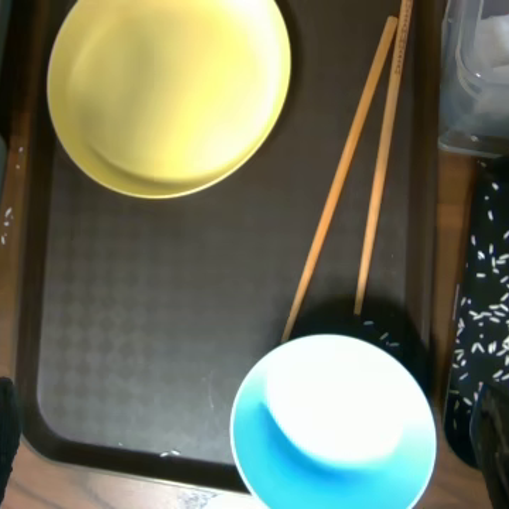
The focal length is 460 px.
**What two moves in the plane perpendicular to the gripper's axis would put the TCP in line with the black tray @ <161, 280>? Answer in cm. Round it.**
Aligning the claw with the black tray @ <161, 280> in gripper coordinates takes 6 centimeters to the left and 9 centimeters down.

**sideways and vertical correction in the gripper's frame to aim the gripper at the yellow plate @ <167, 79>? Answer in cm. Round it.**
Move 6 centimeters to the left and 5 centimeters up.

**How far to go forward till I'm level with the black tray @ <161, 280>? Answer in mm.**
Approx. 232 millimeters.

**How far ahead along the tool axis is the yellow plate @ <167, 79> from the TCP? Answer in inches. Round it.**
It's 12 inches.

